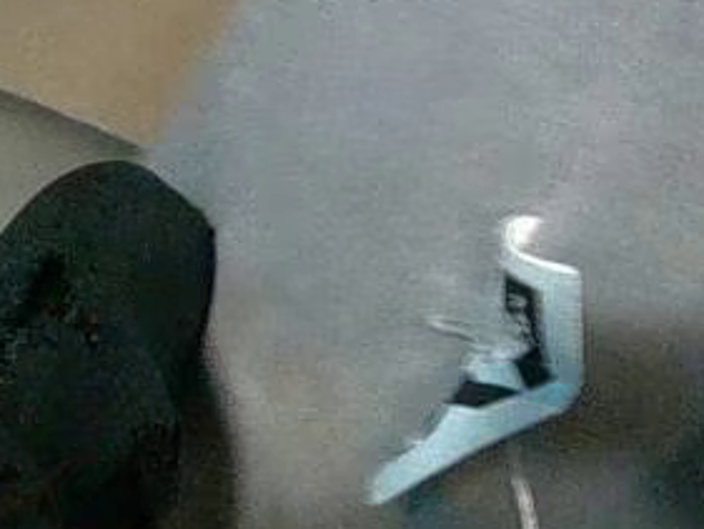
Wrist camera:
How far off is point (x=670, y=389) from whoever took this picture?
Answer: 9 cm
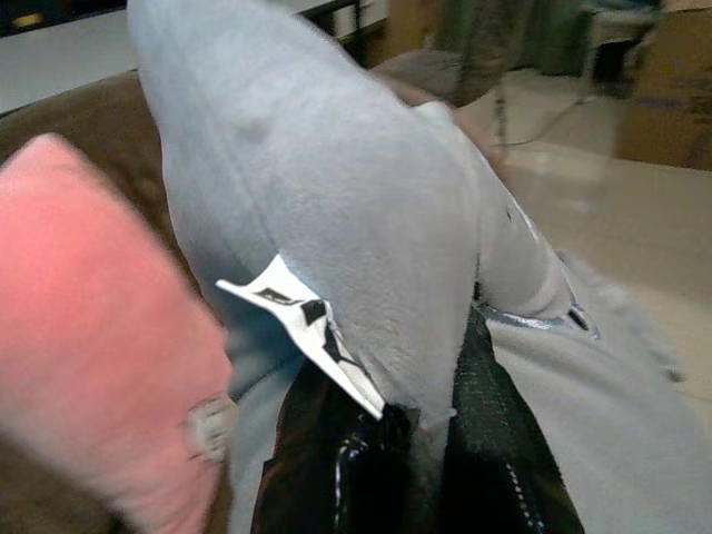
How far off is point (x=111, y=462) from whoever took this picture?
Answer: 39 cm
